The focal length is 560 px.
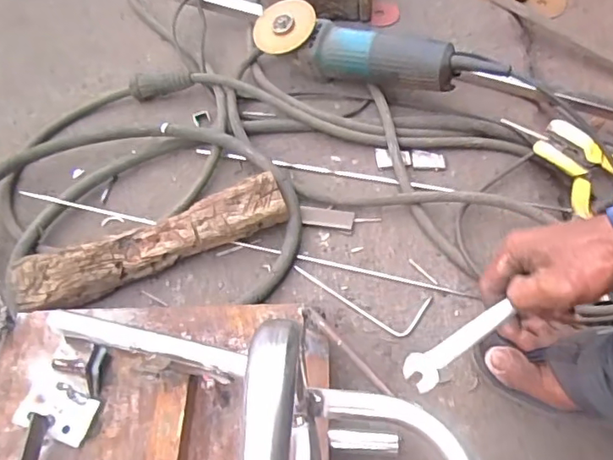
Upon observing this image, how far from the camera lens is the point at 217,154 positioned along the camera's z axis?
67.1cm

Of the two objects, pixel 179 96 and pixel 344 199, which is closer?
pixel 344 199

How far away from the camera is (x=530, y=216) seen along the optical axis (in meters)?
0.597

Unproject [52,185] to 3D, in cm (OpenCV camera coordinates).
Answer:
(-32.3, -5.7, 71.2)

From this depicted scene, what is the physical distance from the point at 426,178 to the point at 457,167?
44 millimetres

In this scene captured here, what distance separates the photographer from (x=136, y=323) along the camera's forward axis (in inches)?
21.02

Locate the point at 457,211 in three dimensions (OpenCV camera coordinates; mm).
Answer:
(171, -21, 626)

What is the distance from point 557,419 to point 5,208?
64.6cm

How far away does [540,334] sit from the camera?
52.1cm

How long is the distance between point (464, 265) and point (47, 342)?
1.392ft

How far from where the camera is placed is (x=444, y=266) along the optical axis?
0.599 meters

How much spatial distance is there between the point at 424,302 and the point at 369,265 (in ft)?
0.233

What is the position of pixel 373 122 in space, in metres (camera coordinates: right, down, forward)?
(0.084, -0.136, 0.697)

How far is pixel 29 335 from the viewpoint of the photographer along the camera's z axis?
0.537 m

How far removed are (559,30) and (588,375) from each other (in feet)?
2.074

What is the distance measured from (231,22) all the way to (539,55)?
47.5 cm

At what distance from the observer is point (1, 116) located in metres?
0.778

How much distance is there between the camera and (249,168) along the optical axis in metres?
0.686

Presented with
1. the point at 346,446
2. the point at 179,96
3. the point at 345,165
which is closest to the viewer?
the point at 346,446

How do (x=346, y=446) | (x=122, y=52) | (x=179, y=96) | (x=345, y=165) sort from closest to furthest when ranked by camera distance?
(x=346, y=446) < (x=345, y=165) < (x=179, y=96) < (x=122, y=52)

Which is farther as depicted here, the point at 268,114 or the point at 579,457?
the point at 268,114

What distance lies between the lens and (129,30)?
34.64 inches

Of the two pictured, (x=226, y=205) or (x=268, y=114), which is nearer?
(x=226, y=205)
